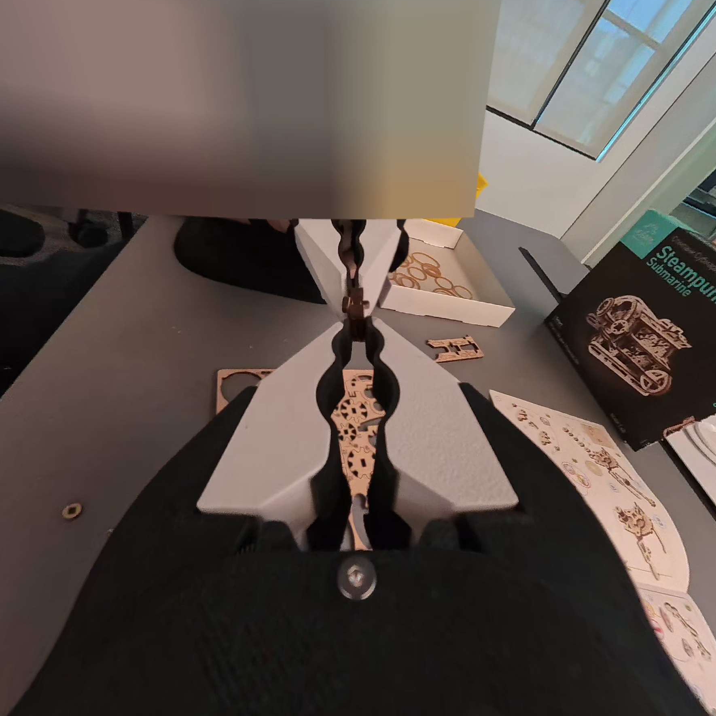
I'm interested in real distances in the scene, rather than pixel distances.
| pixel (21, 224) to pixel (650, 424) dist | 29.6 in |
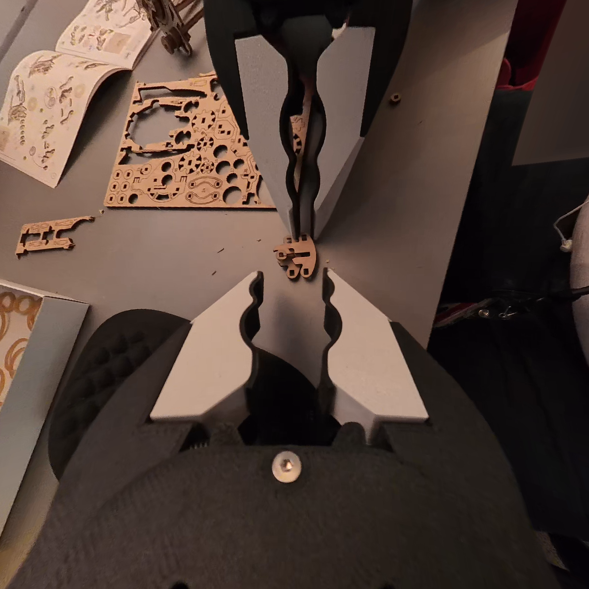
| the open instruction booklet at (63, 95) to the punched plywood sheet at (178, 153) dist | 6.1 in |
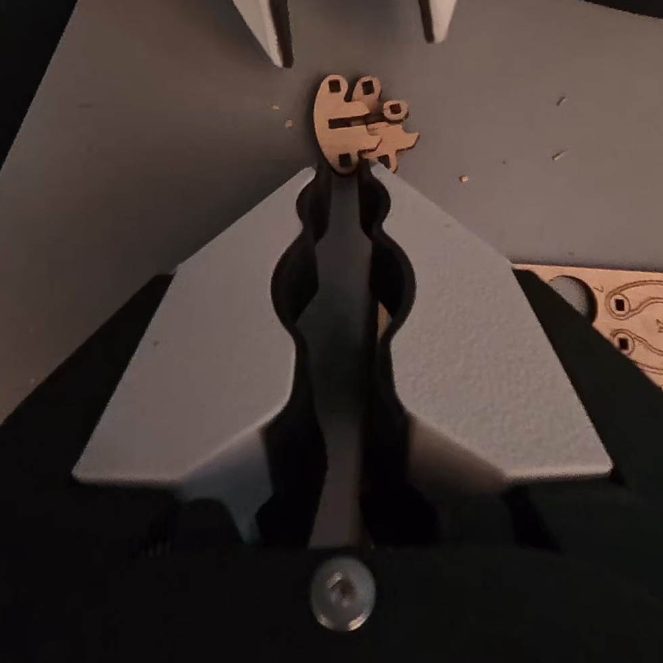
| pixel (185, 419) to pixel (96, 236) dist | 3.6 in |
